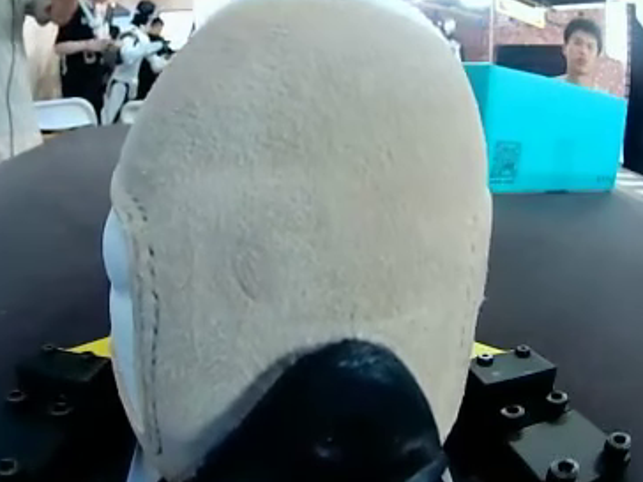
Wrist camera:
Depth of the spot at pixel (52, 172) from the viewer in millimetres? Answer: 380 millimetres
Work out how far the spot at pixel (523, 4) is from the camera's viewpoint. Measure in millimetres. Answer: 4656 millimetres
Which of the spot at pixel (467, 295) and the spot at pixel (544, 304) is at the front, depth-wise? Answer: The spot at pixel (467, 295)
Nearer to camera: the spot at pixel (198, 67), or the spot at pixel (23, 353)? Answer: The spot at pixel (198, 67)
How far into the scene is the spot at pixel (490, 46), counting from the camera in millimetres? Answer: 4955 millimetres
